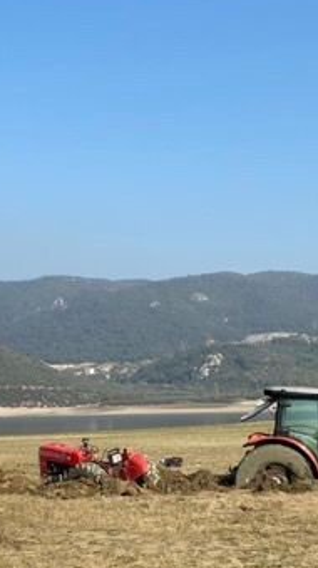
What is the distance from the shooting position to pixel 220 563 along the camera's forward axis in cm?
1212

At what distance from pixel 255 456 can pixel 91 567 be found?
748 cm

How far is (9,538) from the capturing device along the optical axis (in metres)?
14.4

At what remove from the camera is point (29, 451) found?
38819 mm

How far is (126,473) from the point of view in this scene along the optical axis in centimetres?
2035

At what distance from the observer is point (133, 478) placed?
20.3 meters

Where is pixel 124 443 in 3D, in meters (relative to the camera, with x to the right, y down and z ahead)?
(-1.61, 7.53, 47.81)

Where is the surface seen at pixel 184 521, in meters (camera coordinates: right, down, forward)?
(0.41, 3.70, 15.66)

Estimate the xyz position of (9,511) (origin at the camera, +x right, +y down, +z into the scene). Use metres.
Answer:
(-2.59, 3.95, 17.40)

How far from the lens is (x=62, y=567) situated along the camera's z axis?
477 inches

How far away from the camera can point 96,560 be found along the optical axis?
493 inches

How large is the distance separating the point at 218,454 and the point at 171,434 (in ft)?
68.4

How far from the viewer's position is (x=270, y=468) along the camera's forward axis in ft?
62.4

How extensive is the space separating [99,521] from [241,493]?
354cm

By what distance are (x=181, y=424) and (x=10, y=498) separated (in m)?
56.8

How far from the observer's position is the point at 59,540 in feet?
46.7
